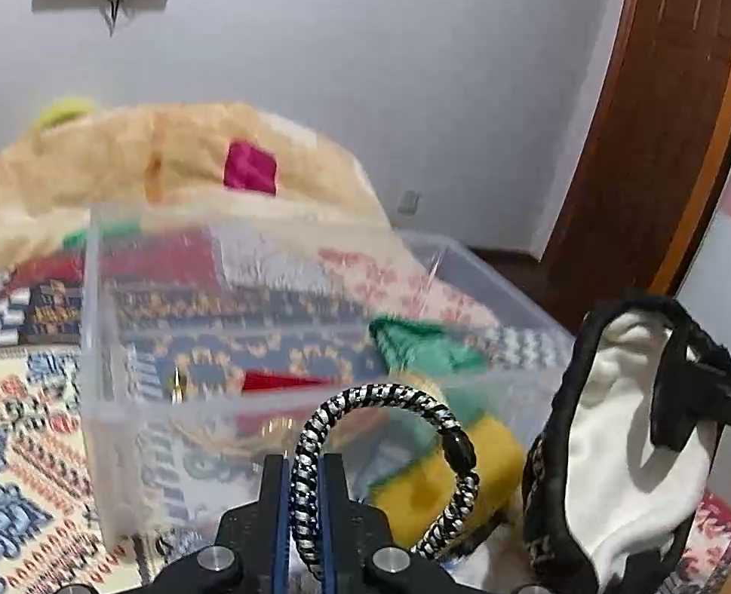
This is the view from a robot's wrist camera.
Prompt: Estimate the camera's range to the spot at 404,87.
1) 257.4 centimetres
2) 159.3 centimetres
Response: 2)

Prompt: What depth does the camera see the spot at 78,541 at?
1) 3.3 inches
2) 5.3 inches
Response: 2)

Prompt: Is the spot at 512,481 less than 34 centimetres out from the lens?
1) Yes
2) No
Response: 1)

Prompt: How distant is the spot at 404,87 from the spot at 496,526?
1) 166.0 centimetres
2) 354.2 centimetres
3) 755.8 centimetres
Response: 1)

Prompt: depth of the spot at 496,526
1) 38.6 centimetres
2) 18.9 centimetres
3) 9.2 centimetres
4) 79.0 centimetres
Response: 2)

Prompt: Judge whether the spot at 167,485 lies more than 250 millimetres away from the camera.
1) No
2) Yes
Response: 1)

